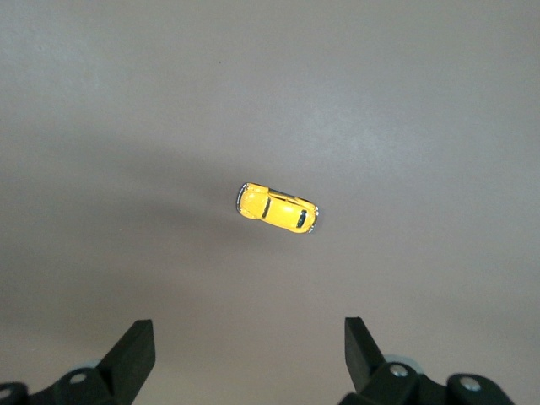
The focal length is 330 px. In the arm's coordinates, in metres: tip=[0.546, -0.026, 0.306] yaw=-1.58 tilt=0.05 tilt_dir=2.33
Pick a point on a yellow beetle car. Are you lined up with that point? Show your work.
Yellow beetle car: at (274, 207)
Going straight down, the gripper lands at: (268, 218)
Error right in the image: about 0.008 m
Error up in the image: about 0.015 m
Image right, in the arm's axes = (cos(yaw), sin(yaw)) = (cos(-1.58), sin(-1.58)) = (-0.009, -1.000)
Image up, in the arm's axes = (-sin(yaw), cos(yaw)) = (1.000, -0.009)
Move = error right * image right + error up * image up = 0.008 * (-0.009, -1.000) + 0.015 * (1.000, -0.009) = (0.015, -0.008) m
Goal = tip + move = (0.546, -0.026) + (0.015, -0.008) = (0.561, -0.034) m
Distance to move = sqrt(0.015^2 + (-0.008)^2) = 0.017 m
Lined up (within 0.02 m)? 0.017 < 0.02, so yes
